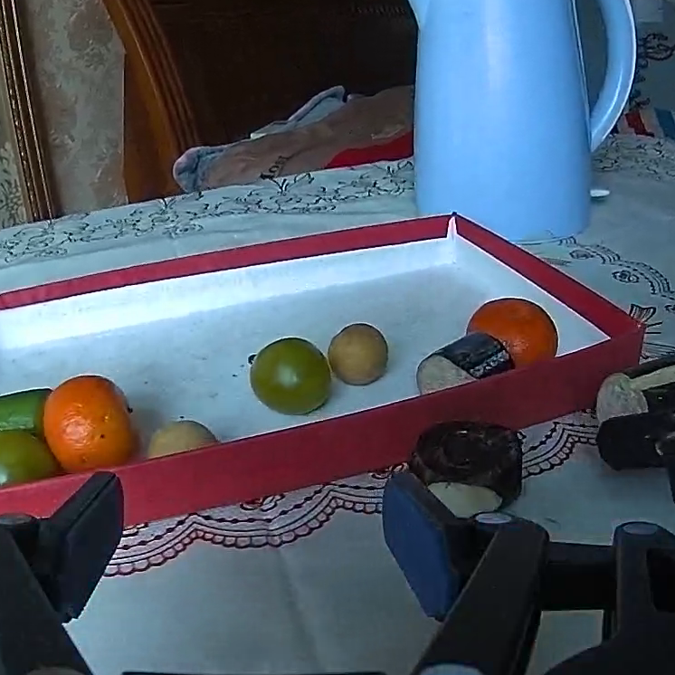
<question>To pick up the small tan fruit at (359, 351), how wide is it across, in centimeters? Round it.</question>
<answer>~3 cm</answer>
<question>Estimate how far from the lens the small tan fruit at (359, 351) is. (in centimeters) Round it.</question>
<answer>~30 cm</answer>
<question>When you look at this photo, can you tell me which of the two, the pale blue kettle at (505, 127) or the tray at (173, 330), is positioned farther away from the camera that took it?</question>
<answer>the pale blue kettle</answer>
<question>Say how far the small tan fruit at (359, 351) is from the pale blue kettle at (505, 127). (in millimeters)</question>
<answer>~260 mm</answer>
